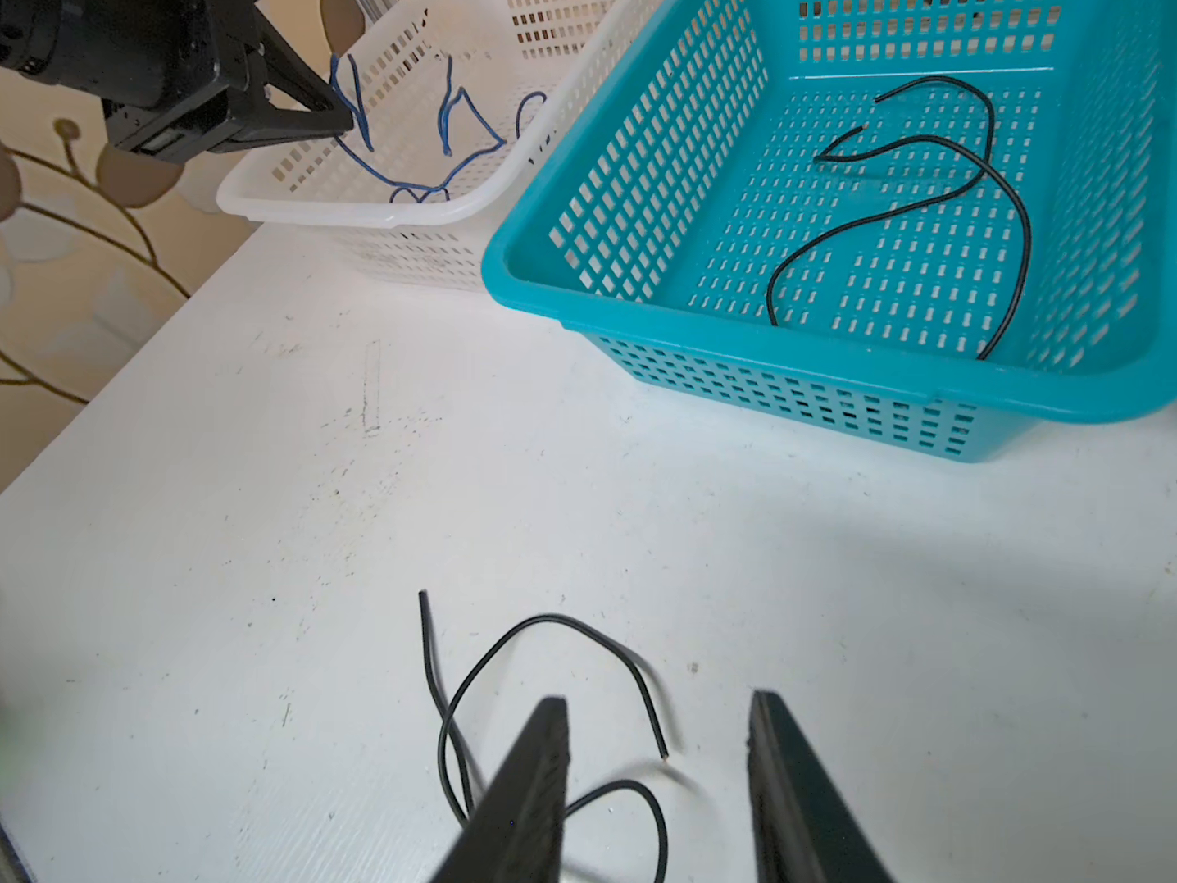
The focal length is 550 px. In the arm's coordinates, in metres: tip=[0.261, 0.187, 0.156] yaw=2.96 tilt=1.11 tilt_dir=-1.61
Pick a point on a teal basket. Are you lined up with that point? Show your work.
Teal basket: at (678, 194)
Going straight down, the gripper lands at: (764, 792)
Offset right in the image ~ -0.015 m
Offset up in the image ~ 0.302 m
Image right, in the arm's axes = (cos(yaw), sin(yaw)) = (cos(2.96), sin(2.96)) = (-0.984, 0.181)
Image up, in the arm's axes = (-sin(yaw), cos(yaw)) = (-0.181, -0.984)
Move = offset right * image right + offset up * image up = -0.015 * (-0.984, 0.181) + 0.302 * (-0.181, -0.984) = (-0.040, -0.300) m
New position = tip + move = (0.261, 0.187) + (-0.040, -0.300) = (0.221, -0.113) m
Distance to move = sqrt((-0.040)**2 + (-0.300)**2) = 0.303 m
Lined up (within 0.02 m)? 0.303 >= 0.02, so no
